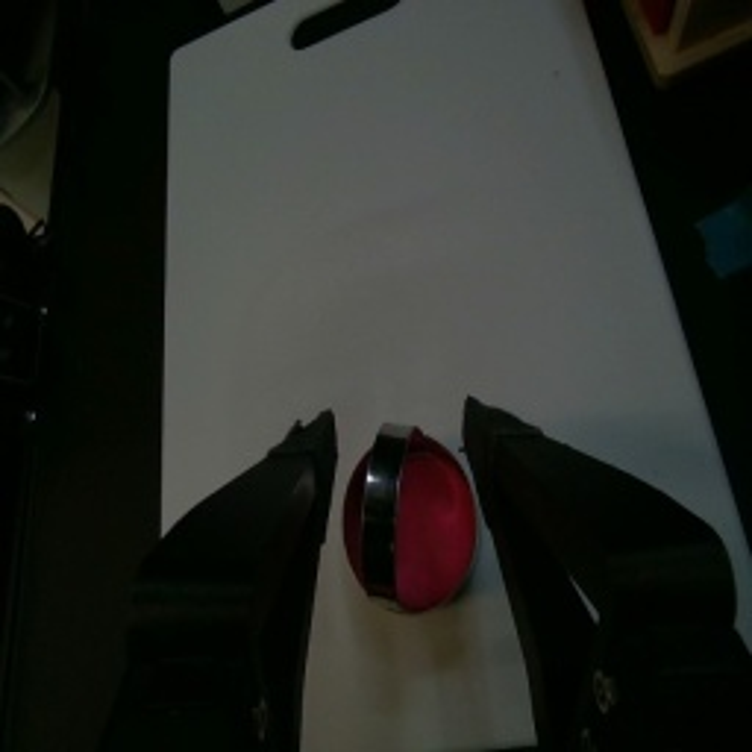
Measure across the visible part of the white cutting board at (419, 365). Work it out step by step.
Actual span ≈ 24.9 cm
Edges: (165, 443), (668, 291)
Span in the image = √((668 - 165)² + (443 - 291)²) = 525 px
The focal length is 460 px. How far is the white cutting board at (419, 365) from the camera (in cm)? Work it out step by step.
Distance from the camera = focal length · actual span / span in the image = 460 · 24.9 / 525 = 21.8 cm
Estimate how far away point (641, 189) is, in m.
0.202
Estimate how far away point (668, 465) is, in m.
0.174
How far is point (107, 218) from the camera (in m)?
0.312
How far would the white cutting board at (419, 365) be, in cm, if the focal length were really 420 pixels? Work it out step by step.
Distance from the camera = focal length · actual span / span in the image = 420 · 24.9 / 525 = 19.9 cm
